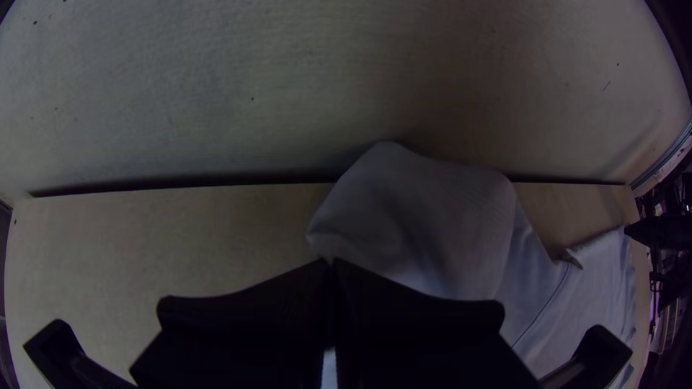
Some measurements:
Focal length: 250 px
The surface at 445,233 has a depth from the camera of 122 mm.
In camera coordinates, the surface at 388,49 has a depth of 94 mm.
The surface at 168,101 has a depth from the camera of 100 mm.
